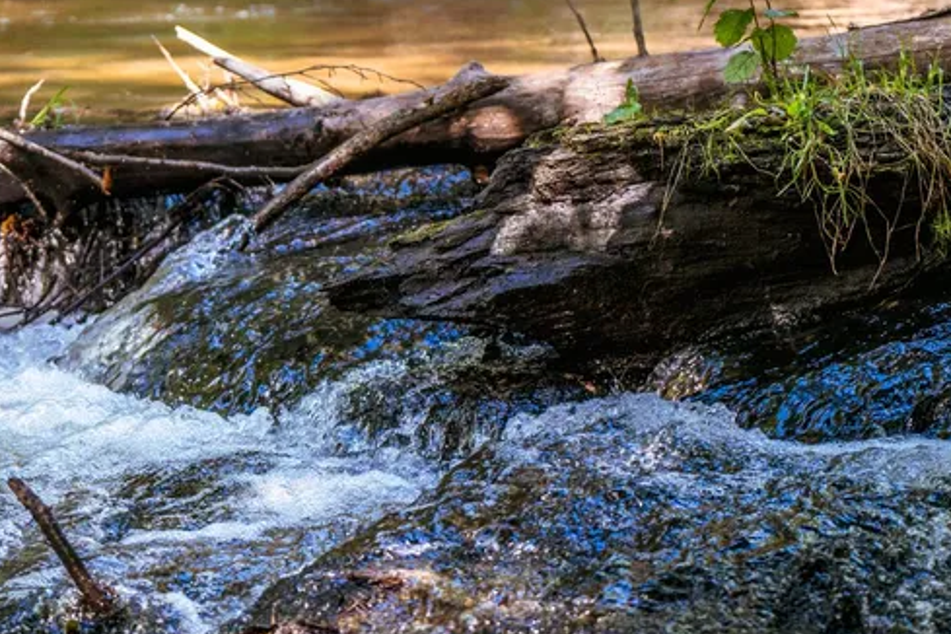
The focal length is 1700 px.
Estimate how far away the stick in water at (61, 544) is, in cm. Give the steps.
Edges: (8, 478), (109, 616)
Physical size ≈ 36.0 cm
Size in pixels = sqrt((109 - 8)^2 + (616 - 478)^2) = 171 px
Depth = focal length * physical size / size in pixels = 1700 * 36.0 / 171 = 357.9 cm
